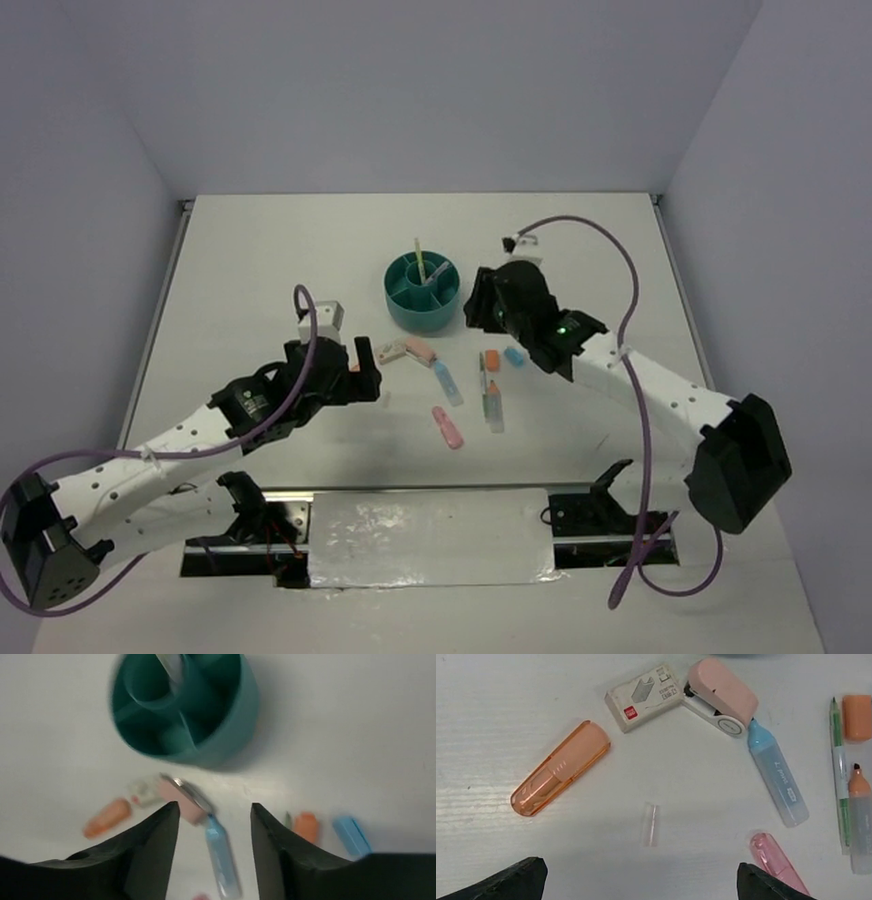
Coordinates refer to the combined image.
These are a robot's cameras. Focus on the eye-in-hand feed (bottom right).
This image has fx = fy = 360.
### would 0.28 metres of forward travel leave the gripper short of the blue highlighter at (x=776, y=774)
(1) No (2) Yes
1

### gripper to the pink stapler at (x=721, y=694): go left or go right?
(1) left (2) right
2

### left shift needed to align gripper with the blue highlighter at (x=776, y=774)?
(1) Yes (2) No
2

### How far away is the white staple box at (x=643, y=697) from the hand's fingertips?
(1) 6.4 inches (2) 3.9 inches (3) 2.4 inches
1

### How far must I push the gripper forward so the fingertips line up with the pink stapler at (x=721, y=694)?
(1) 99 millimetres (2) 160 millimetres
2

